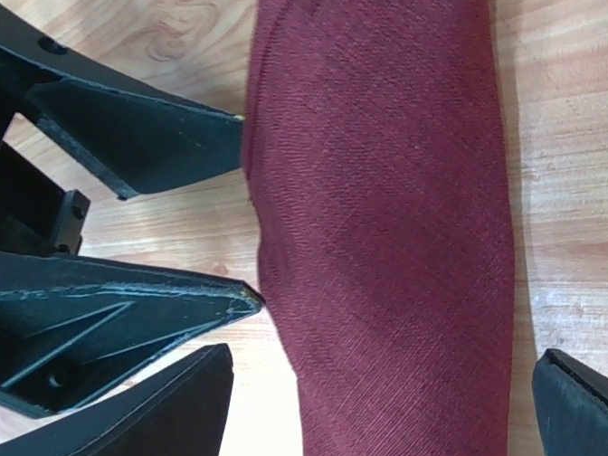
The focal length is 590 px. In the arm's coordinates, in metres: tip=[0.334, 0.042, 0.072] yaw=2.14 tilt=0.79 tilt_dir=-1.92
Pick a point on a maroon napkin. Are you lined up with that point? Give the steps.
Maroon napkin: pixel (375, 150)
Spot straight below the gripper: (437, 322)
Offset right in the image ≈ -0.020 m
Offset up in the image ≈ 0.050 m
Image right, in the arm's axes = (cos(yaw), sin(yaw)) = (cos(2.14), sin(2.14)) = (-0.539, 0.842)
Image up, in the arm's axes = (-sin(yaw), cos(yaw)) = (-0.842, -0.539)
Move = offset right × image right + offset up × image up = -0.020 × (-0.539, 0.842) + 0.050 × (-0.842, -0.539) = (-0.031, -0.044) m
Goal = tip + move = (0.334, 0.042) + (-0.031, -0.044) = (0.303, -0.002) m
Length of the move = √((-0.031)² + (-0.044)²) = 0.054 m
Lined up (within 0.02 m)? 0.054 ≥ 0.02, so no
